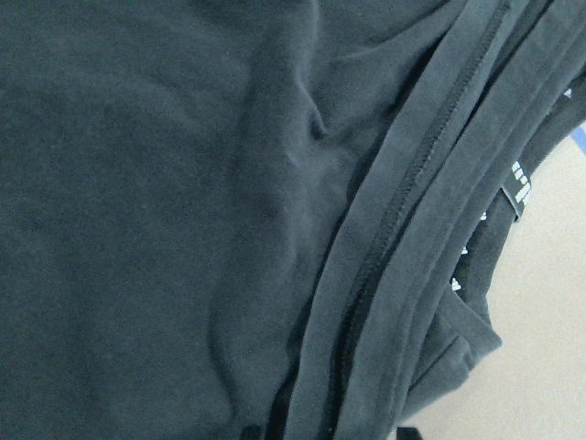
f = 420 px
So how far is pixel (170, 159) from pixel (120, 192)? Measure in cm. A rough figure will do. 2 cm.
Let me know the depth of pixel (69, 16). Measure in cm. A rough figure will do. 15 cm.
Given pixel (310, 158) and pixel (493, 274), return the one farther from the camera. Pixel (493, 274).
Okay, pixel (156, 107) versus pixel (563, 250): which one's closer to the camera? Pixel (156, 107).
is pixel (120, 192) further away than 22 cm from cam No.
